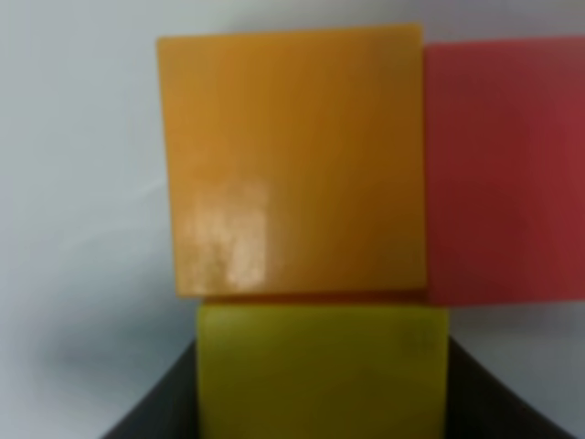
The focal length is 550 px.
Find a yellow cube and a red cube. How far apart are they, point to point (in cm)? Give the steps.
Yellow cube: pixel (322, 370), depth ≈ 9.6 cm
Red cube: pixel (505, 168), depth ≈ 8.9 cm
Difference across the image ≈ 4.5 cm
Depth difference = 9.6 − 8.9 = 0.7 cm
Distance = √(difference across the image² + depth difference²) = √(4.5² + 0.7²) = 4.6 cm
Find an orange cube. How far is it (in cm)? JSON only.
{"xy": [292, 160], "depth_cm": 8.9}
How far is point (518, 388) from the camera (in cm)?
11.6
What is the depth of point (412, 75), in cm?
8.6
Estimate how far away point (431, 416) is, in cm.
9.7
